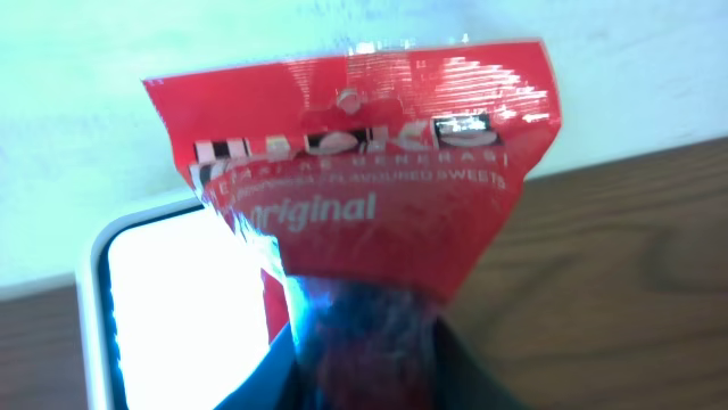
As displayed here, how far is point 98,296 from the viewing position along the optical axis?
0.451 ft

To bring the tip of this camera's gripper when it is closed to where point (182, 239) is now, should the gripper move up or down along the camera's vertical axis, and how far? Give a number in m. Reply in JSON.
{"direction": "up", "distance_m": 0.020}

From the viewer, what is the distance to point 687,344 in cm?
21.0

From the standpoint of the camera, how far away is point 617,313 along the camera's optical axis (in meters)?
0.22

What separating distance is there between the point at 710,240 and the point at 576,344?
138mm

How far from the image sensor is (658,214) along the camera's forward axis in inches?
10.44

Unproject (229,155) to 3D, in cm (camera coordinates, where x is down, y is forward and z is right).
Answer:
(-1.1, 8.8, -3.1)

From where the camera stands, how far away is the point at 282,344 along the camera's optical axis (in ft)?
0.23

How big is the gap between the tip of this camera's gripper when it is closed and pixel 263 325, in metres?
0.06

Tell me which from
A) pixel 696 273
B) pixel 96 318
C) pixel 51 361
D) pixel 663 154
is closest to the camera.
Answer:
pixel 96 318

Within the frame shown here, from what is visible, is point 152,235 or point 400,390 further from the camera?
point 152,235

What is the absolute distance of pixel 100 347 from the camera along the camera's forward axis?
0.13 metres

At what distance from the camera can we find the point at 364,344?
2.43 inches

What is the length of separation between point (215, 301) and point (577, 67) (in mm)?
335

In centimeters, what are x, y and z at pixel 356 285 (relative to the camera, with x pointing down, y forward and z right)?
(1.4, 6.4, -0.1)

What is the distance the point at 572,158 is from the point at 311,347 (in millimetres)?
290

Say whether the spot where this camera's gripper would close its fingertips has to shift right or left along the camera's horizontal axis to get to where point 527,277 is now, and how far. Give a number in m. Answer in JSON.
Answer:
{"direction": "right", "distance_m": 0.106}

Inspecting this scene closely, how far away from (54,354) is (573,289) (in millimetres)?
304

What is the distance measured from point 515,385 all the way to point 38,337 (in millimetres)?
266

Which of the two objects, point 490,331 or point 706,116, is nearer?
point 490,331

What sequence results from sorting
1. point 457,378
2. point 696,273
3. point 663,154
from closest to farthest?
1. point 457,378
2. point 696,273
3. point 663,154

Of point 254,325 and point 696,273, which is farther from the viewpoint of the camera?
point 696,273

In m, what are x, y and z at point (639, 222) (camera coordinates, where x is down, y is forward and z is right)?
(0.014, 0.261, 0.199)

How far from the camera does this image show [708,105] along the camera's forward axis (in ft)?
1.03

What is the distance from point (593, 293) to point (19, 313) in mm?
344

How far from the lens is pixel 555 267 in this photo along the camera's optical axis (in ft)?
0.78

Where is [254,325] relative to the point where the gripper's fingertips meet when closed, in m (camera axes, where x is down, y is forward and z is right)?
(0.011, 0.045, -0.040)
